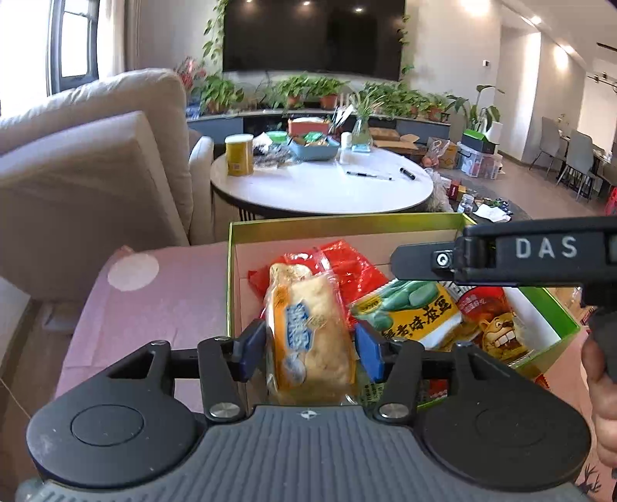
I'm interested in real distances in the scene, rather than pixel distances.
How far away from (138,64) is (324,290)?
2533 millimetres

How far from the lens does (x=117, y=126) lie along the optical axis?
28.9cm

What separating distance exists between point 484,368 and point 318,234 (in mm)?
224

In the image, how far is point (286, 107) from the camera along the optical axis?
2.061 metres

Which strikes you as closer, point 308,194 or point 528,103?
point 308,194

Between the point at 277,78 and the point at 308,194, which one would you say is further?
the point at 277,78

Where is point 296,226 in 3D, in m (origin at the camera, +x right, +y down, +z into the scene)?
(-0.012, -0.032, 0.278)

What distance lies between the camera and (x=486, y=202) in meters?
0.950

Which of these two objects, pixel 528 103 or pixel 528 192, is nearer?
pixel 528 192

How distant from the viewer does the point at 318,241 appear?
0.288 meters

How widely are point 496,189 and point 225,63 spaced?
2.608m

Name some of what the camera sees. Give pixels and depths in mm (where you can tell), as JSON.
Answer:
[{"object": "green-rimmed cardboard box", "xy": [347, 224], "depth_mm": 290}, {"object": "yellow can", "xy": [239, 155], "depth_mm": 802}, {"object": "blue basket", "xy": [314, 149], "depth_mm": 937}, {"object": "clear-wrapped bread packet", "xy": [309, 328]}, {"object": "beige sofa", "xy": [96, 162], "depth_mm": 288}, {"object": "round white table", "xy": [320, 185], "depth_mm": 792}]

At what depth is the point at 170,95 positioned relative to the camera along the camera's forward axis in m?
0.379

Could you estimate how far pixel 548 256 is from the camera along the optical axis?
0.216 ft

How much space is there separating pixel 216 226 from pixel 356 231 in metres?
0.731

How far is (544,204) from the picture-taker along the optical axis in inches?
85.91

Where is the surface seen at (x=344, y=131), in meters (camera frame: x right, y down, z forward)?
(0.164, -0.570, 1.201)

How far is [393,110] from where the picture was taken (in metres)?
2.263
